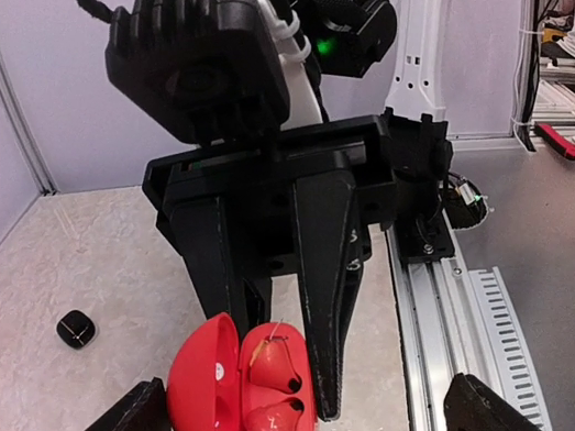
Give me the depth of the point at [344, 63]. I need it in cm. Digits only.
22.3
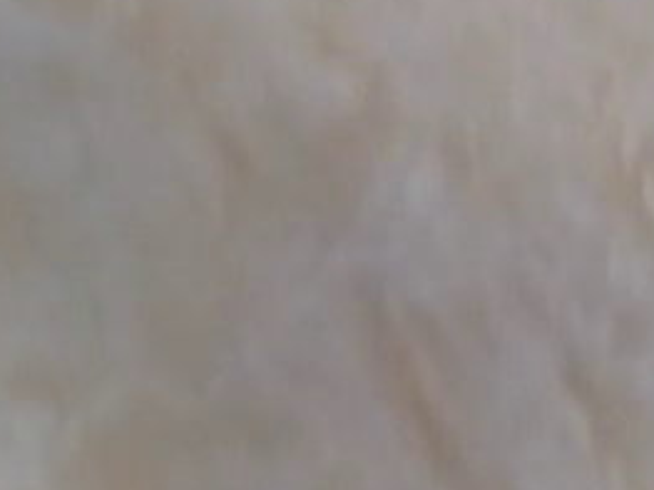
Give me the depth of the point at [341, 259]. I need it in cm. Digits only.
36.0
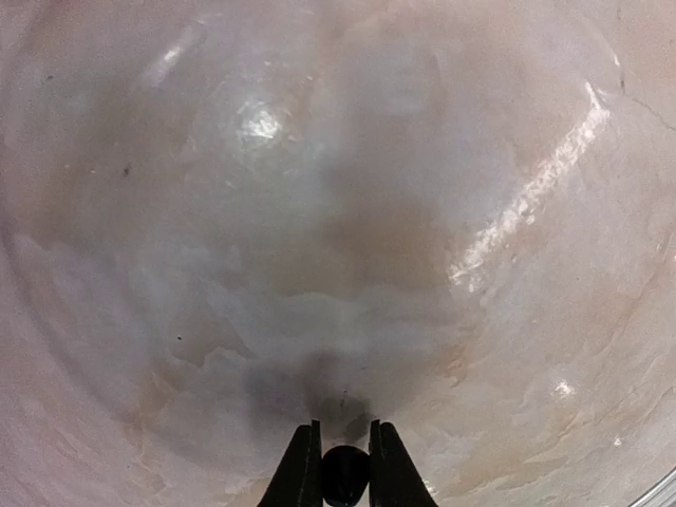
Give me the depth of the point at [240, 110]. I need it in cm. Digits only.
7.4
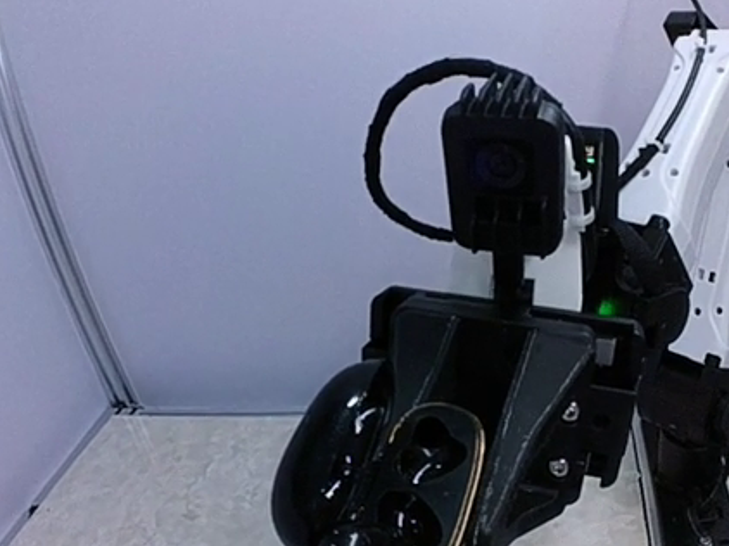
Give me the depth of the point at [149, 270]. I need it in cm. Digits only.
80.5
